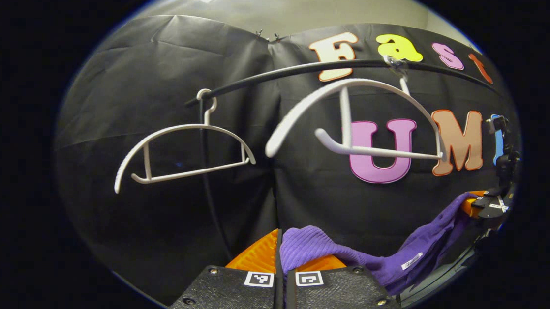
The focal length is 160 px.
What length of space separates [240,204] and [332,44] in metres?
0.966

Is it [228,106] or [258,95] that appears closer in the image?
[228,106]

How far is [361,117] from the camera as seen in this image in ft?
1.819

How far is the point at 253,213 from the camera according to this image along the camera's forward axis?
0.605 meters

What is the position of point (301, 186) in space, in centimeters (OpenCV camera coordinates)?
(11.9, 16.3, 68.3)

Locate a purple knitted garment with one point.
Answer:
[364, 258]

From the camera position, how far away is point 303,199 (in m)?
0.673

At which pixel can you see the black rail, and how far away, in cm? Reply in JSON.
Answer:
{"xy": [315, 69], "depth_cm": 20.2}

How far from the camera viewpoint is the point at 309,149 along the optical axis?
675mm

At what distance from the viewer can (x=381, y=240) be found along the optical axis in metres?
0.445

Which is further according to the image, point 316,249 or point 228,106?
point 228,106

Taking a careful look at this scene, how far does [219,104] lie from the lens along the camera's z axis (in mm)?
503

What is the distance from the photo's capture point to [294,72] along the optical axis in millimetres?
214

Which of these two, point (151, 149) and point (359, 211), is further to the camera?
point (359, 211)

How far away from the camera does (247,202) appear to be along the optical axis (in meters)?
0.589

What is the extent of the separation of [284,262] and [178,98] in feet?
1.619

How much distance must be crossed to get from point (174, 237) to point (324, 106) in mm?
811

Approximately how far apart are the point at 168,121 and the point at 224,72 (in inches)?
13.12

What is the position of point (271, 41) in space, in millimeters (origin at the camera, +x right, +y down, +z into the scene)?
(-45, -936, 866)
